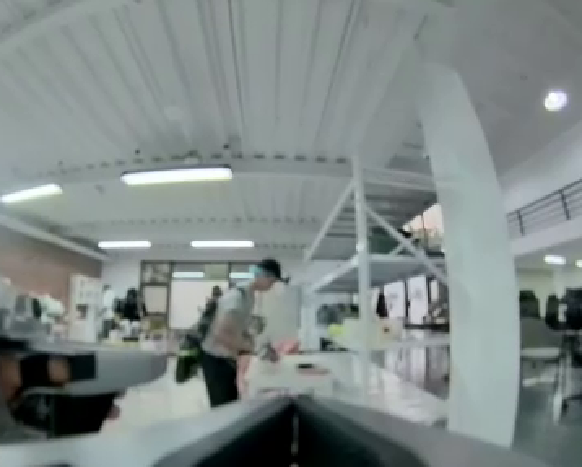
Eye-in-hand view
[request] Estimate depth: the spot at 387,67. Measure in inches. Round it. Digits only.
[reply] 65
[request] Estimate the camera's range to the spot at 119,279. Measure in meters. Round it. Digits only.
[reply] 4.87
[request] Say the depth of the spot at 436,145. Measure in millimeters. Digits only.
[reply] 1235
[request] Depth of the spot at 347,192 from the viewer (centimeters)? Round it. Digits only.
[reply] 139
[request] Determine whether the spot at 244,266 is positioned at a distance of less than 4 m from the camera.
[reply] No.
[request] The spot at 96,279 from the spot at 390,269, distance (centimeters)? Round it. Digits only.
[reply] 678
